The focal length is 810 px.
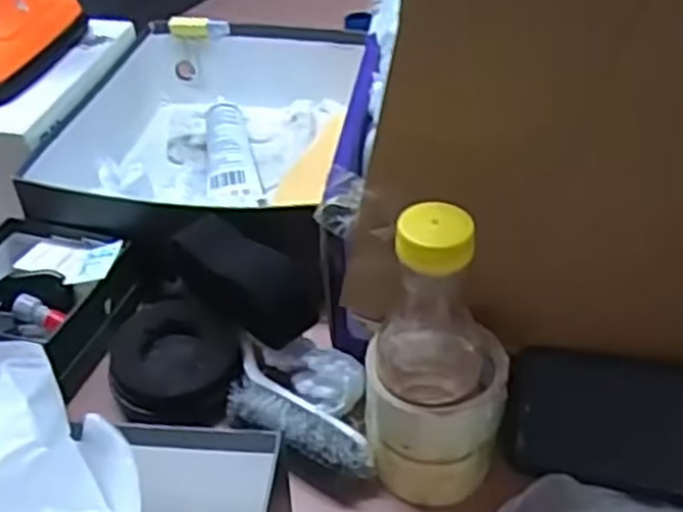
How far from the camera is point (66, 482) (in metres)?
0.412

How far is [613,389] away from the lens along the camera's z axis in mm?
525

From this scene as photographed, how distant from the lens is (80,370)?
589mm

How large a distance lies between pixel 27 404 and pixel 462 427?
23.8cm

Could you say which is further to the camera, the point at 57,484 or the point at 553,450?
the point at 553,450

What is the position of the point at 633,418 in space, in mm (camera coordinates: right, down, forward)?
(187, 104, 517)

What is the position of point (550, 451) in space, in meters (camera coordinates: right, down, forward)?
(0.135, 0.127, 0.523)

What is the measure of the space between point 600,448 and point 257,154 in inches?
17.69

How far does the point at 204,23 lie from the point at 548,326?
0.509 metres

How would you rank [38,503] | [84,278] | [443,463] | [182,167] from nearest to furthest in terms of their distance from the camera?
1. [38,503]
2. [443,463]
3. [84,278]
4. [182,167]

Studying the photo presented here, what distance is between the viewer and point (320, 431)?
512mm

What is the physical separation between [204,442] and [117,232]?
0.254 metres

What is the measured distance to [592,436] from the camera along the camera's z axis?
0.520m

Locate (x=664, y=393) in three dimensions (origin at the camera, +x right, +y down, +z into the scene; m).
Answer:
(0.206, 0.088, 0.516)

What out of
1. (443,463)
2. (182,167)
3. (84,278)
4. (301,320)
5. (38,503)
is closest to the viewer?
(38,503)

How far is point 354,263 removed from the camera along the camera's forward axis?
0.534m

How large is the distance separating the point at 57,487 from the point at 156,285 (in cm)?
26.0

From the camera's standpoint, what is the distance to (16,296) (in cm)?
59.3

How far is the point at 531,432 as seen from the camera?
528mm

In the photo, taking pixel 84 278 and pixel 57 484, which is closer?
pixel 57 484

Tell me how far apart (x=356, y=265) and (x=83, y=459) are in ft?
0.679

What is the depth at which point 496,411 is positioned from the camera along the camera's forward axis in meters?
0.494
